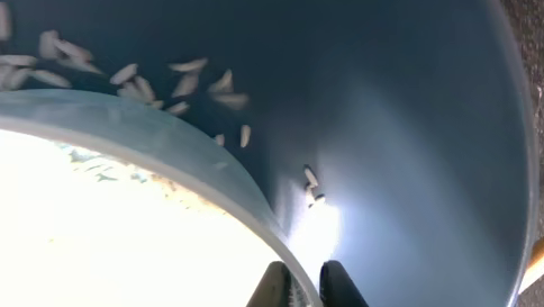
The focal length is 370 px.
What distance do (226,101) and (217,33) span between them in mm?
18

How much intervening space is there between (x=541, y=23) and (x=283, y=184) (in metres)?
0.085

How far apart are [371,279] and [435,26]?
0.269ft

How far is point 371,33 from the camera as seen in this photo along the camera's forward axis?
94mm

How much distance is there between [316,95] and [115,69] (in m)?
0.052

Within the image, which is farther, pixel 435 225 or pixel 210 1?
pixel 435 225

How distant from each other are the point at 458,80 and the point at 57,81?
10.5 centimetres

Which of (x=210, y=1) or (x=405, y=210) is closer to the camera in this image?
(x=210, y=1)

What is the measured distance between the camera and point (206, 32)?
9.4 centimetres

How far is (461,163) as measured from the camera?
10.7cm

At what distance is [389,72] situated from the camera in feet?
0.320

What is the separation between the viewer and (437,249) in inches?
4.57

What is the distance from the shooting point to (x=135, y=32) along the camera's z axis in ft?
0.302

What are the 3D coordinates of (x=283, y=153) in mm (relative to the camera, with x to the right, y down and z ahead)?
(4, 0, 107)

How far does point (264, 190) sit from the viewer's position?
0.110 m

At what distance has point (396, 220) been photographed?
0.114 meters

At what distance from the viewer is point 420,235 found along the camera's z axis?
4.54 inches

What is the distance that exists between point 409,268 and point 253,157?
65 mm

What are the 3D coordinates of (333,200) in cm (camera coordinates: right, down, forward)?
(1.9, 1.5, 11.3)

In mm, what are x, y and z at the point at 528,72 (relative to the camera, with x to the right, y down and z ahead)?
(74, -23, 98)
